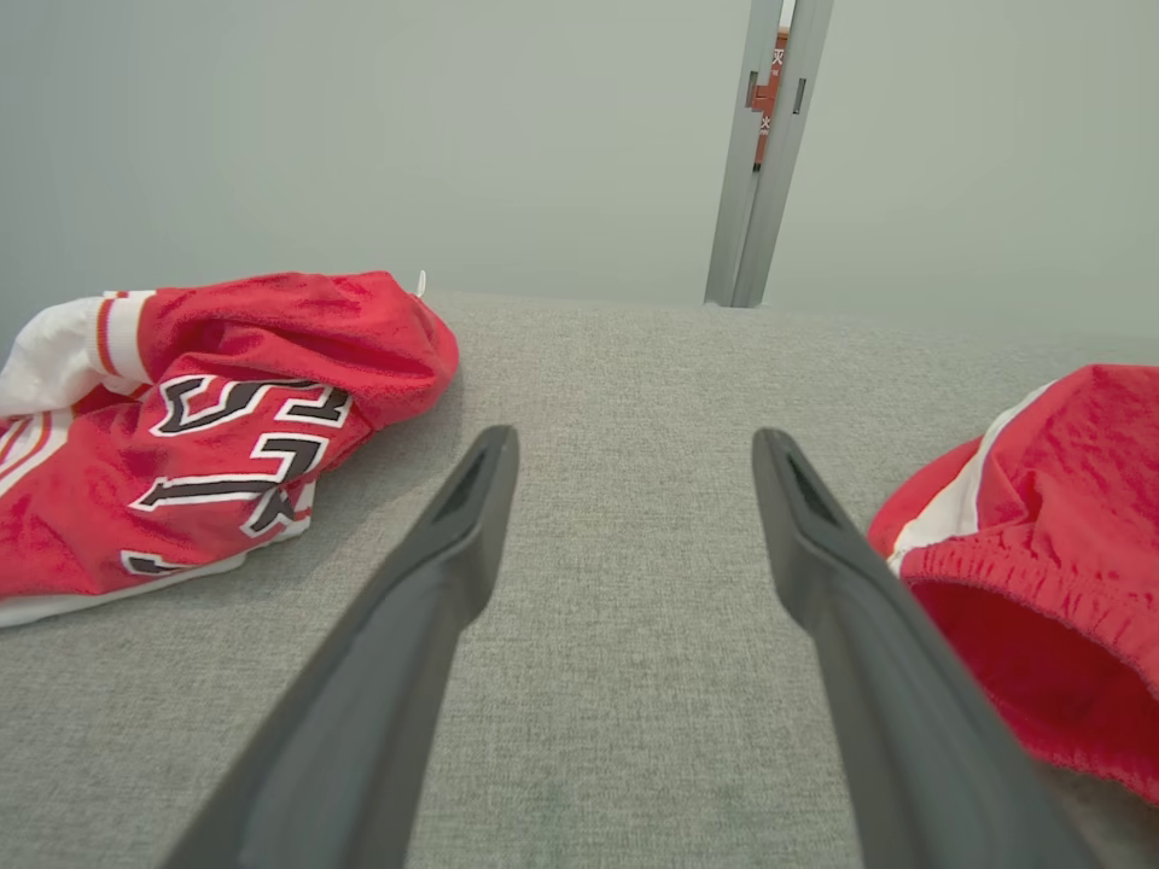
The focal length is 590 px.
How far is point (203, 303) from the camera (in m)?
0.190
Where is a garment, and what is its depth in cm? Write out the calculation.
Pixel: (185, 396)
Edges: (101, 298), (171, 583)
Size in pixels = sqrt((171 - 101)**2 + (583 - 298)**2) = 293 px
True size ~ 9.7 cm
Distance = focal length * true size / size in pixels = 590 * 9.7 / 293 = 19.5 cm
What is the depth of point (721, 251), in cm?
71.5
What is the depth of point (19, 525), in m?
0.181
